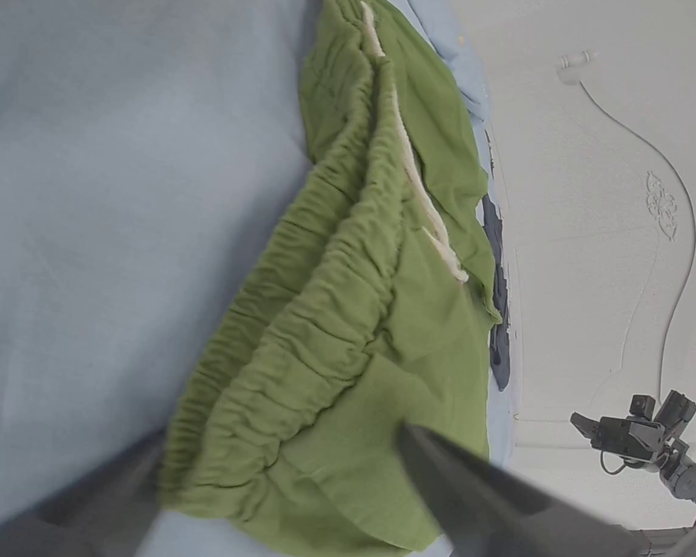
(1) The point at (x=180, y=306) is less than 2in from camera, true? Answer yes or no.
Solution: No.
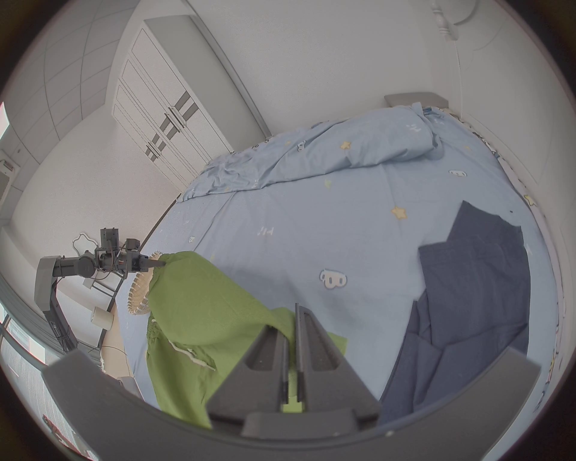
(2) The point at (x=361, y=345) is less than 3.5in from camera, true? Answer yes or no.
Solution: No.
